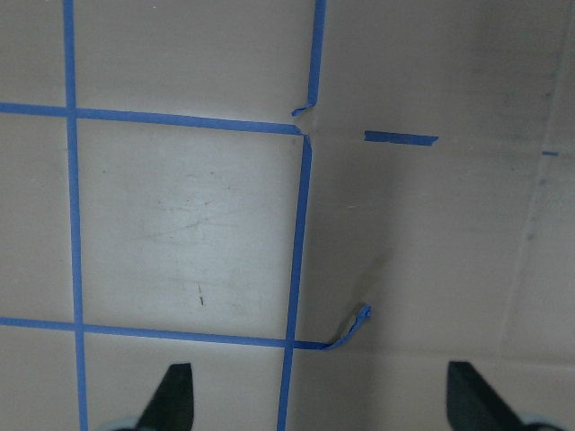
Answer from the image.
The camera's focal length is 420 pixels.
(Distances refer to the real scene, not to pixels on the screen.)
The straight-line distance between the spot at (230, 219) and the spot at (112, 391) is 26.0 cm.
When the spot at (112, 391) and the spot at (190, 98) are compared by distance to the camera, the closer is the spot at (190, 98).
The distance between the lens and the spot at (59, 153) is 43.1 cm.
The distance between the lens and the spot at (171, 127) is 42.4 cm.
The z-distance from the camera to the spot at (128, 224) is 44.8 cm.
